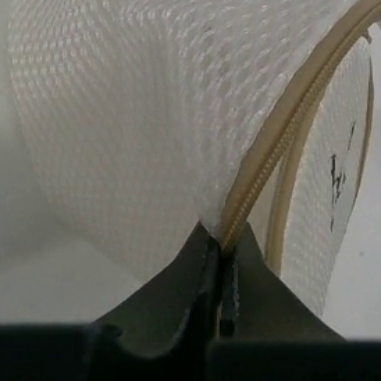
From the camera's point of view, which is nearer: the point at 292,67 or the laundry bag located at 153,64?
point at 292,67

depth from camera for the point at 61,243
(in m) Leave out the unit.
0.243

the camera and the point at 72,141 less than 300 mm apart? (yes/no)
yes

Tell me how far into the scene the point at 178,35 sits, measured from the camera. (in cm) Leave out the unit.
14.8

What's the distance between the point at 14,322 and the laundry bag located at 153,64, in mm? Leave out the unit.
133

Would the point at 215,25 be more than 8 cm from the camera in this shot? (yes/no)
yes

